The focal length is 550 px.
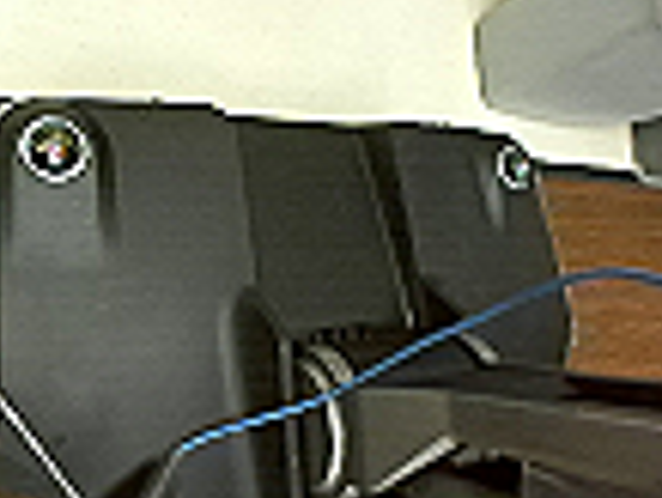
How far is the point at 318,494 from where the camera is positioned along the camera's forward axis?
0.43 meters

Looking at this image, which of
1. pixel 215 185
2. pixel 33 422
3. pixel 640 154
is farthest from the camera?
pixel 640 154

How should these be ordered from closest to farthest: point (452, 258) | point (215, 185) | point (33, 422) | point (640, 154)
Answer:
point (33, 422)
point (215, 185)
point (452, 258)
point (640, 154)

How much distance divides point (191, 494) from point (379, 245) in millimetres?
330

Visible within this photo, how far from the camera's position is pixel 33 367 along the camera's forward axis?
400 millimetres

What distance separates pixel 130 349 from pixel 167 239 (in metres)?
0.10

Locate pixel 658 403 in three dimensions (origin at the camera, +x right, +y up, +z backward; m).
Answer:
(0.163, -0.078, -0.301)

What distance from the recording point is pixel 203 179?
19.87 inches

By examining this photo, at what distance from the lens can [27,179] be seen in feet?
1.39

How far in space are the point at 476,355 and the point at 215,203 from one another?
0.881 feet

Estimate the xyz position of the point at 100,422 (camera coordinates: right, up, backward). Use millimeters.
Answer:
(-180, -135, -412)

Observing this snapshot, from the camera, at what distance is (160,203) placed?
0.48m

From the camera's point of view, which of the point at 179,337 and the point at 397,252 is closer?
the point at 179,337

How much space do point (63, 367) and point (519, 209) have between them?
0.56m

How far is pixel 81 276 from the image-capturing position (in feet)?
1.42

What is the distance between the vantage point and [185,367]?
0.45 meters

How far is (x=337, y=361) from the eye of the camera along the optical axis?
441 millimetres

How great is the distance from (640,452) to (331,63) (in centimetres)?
68.8

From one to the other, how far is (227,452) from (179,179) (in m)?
0.24

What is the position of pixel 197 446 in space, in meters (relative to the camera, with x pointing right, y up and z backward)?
(-0.106, -0.156, -0.426)

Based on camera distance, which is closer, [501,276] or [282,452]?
[282,452]

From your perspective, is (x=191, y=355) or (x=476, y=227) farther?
(x=476, y=227)

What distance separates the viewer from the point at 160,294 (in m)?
0.46
